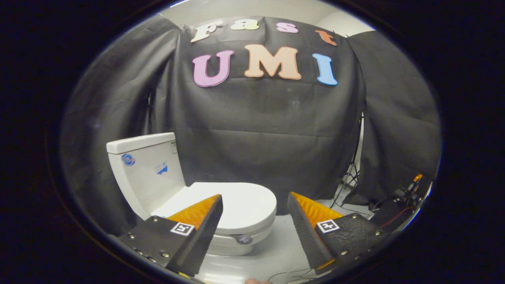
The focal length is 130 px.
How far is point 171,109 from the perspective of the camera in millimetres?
738

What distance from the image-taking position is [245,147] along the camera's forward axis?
2.511 feet

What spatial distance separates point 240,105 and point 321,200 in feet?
3.633

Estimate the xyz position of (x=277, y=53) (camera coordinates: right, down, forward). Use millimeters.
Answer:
(142, -695, 623)

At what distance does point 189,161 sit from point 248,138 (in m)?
0.461

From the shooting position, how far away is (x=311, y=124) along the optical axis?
28.07 inches

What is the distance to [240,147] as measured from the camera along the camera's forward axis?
0.767 m

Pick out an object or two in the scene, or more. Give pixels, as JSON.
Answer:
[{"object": "toilet", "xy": [254, 204]}, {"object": "stand leg", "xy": [349, 177]}]

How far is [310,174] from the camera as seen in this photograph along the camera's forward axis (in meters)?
0.789

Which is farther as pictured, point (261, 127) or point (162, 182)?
point (261, 127)

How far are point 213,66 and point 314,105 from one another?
72.4cm

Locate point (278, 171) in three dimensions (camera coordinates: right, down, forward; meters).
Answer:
(0.145, 0.174, 0.785)

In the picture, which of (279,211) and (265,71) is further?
(279,211)

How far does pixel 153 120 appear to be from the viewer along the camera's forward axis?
65.6 centimetres

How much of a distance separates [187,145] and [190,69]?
64.6 centimetres

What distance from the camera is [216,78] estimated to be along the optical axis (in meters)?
0.701

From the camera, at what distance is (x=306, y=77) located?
0.663 metres

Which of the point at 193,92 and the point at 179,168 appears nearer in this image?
the point at 179,168
